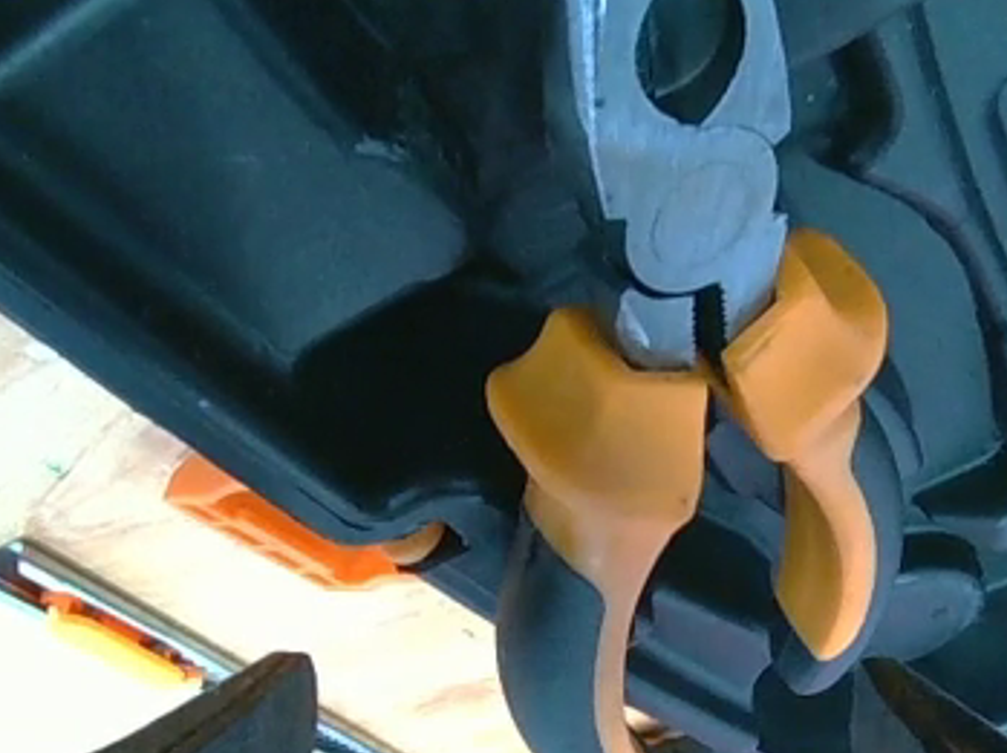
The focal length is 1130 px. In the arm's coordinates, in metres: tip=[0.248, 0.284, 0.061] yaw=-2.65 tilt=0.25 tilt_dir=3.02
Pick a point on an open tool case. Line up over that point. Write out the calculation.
Open tool case: at (206, 160)
Going straight down, the gripper lands at: (578, 673)
Gap right in the picture ≈ -0.026 m
Gap up in the picture ≈ 0.075 m
Picture right, in the arm's axes = (cos(yaw), sin(yaw)) = (cos(-2.65), sin(-2.65)) = (-0.882, -0.472)
Picture up, in the arm's axes = (-sin(yaw), cos(yaw)) = (0.472, -0.882)
Move = gap right × picture right + gap up × picture up = -0.026 × (-0.882, -0.472) + 0.075 × (0.472, -0.882) = (0.058, -0.054) m
Goal = tip + move = (0.248, 0.284) + (0.058, -0.054) = (0.306, 0.230) m
Length of the move = √(0.058² + (-0.054)²) = 0.079 m
Lined up before the move (within 0.02 m)? 0.079 ≥ 0.02, so no
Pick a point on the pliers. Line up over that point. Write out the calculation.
Pliers: at (670, 249)
Going straight down, the gripper lands at: (578, 673)
Gap right in the picture ≈ 0.012 m
Gap up in the picture ≈ 0.066 m
Picture right, in the arm's axes = (cos(yaw), sin(yaw)) = (cos(-2.65), sin(-2.65)) = (-0.882, -0.472)
Picture up, in the arm's axes = (-sin(yaw), cos(yaw)) = (0.472, -0.882)
Move = gap right × picture right + gap up × picture up = 0.012 × (-0.882, -0.472) + 0.066 × (0.472, -0.882) = (0.021, -0.064) m
Goal = tip + move = (0.248, 0.284) + (0.021, -0.064) = (0.269, 0.220) m
Length of the move = √(0.021² + (-0.064)²) = 0.067 m
Lined up before the move (within 0.02 m)? 0.067 ≥ 0.02, so no
